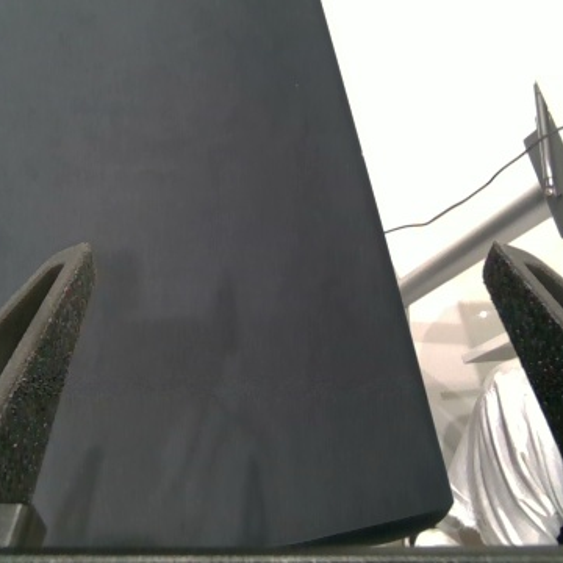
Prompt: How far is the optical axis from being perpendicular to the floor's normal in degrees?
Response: 57

